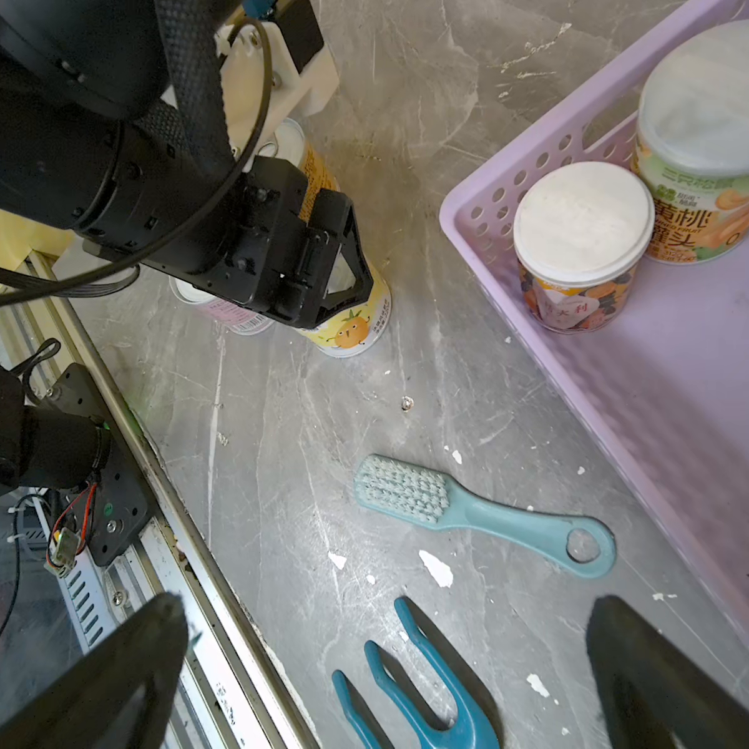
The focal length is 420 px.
Q1. Say whether the blue garden fork at (467,727) is less than 4.7 inches from the pincer tips.
A1. nope

Q2. How far must I translate sideways so my jaws align with the teal brush at (466,512), in inches? Round it.
A2. right: 2 inches

Q3. Distance from the jaw tips to the teal brush at (466,512) along the approach axis, in inches? Round it.
A3. 6 inches

